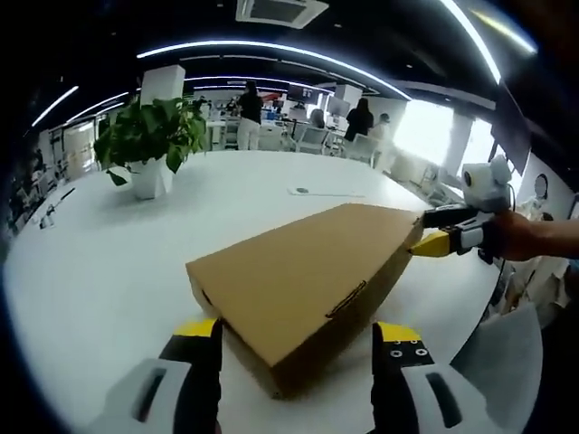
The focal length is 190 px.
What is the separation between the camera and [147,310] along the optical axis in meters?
0.199

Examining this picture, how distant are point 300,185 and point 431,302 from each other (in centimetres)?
52.1

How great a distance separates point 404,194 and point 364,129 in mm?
2245

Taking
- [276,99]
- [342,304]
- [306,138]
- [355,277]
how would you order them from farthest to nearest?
[276,99]
[306,138]
[355,277]
[342,304]

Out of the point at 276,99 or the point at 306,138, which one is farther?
the point at 276,99

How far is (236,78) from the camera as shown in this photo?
390.4 cm

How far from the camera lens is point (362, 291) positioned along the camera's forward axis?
0.109m

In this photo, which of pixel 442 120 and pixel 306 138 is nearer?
pixel 306 138

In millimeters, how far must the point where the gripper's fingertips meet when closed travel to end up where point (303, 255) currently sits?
43

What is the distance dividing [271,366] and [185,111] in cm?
60.5

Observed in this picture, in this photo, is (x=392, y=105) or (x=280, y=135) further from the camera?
(x=392, y=105)

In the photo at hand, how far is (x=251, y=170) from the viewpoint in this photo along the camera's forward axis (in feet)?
2.293

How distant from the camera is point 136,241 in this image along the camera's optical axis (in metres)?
0.294

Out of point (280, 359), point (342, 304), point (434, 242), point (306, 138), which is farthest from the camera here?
point (306, 138)

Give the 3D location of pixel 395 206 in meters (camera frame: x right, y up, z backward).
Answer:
(0.374, 0.105, -0.657)

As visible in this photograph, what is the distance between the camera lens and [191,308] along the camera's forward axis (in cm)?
22.5

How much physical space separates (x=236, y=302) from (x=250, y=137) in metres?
2.758

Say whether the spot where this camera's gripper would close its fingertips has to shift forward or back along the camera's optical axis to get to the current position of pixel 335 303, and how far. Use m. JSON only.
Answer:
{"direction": "back", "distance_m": 0.025}

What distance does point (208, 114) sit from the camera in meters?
3.686

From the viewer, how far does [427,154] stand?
3509 millimetres

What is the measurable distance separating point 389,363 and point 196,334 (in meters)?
0.094

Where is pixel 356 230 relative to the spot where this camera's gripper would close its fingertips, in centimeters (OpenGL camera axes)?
(6.5, 5.5, -7.1)

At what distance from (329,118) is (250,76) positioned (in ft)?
10.434

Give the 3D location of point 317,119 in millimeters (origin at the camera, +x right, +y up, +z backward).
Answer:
(288, 1631, -2366)

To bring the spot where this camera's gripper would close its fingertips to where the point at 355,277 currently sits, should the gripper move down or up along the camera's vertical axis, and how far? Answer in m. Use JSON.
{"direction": "up", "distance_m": 0.022}

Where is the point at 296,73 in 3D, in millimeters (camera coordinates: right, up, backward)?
(-43, 4536, -3980)

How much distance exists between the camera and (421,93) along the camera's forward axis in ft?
10.262
